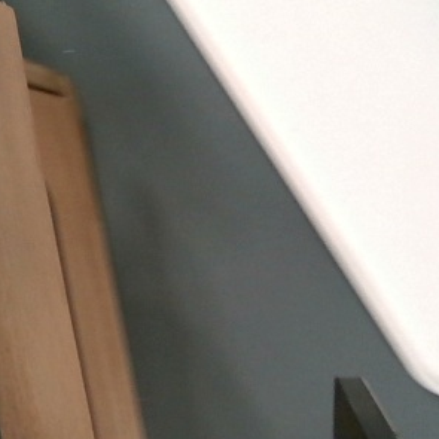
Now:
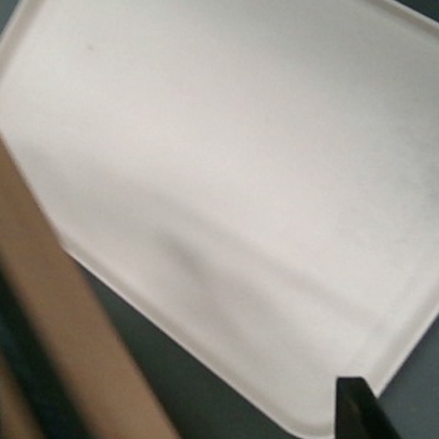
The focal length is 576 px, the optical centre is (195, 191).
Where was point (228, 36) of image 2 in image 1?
out of view
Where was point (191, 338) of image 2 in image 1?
[337, 246]
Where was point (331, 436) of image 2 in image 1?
out of view
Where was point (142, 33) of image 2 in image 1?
out of view
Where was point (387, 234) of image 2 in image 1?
out of view
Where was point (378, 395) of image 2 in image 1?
out of view
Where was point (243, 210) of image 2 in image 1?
out of view
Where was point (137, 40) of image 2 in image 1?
out of view
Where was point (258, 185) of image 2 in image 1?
out of view
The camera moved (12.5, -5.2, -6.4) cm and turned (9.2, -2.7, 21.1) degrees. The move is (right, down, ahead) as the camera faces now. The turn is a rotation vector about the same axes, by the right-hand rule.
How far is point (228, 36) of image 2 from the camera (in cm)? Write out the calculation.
Same point in image 1: out of view, so can't triangulate
Estimated depth ≈ 41.6 cm
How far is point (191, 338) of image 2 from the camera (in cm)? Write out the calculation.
Same point in image 1: (337, 246)
Lens distortion: small
With the camera's turn undone = (337, 246) rotated by (-9.2, 2.7, -21.1) degrees = (397, 278)
Disparity in x = 397 − 191 = 206 px
Pixels from centre = 397 − 195 = 202 px
Depth = (focal length × move right − pixels from centre × move ahead) ÷ disparity = (576 × 12.5 − 202 × (-6.4)) ÷ 206 = (7200 − (-1292.8)) ÷ 206 = 8492.8 ÷ 206 = 41.2 cm
